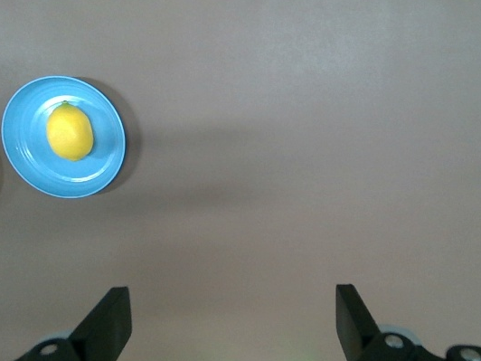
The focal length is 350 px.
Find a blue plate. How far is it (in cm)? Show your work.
Position in the image: (59, 176)
Opposite edges: (2, 137), (125, 137)
Span in pixels = 125 - 2 = 123 px
Real span ≈ 19.7 cm
Distance = focal length · real span / span in pixels = 350 · 19.7 / 123 = 56.1 cm
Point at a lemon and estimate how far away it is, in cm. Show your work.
Position in the image: (69, 129)
Opposite edges: (53, 149), (86, 116)
Span in pixels = √((86 - 53)² + (149 - 116)²) = 47 px
Real span ≈ 6.9 cm
Distance = focal length · real span / span in pixels = 350 · 6.9 / 47 = 51.4 cm
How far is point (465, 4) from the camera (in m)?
0.528
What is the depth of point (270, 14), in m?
0.535
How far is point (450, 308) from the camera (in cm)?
63.5
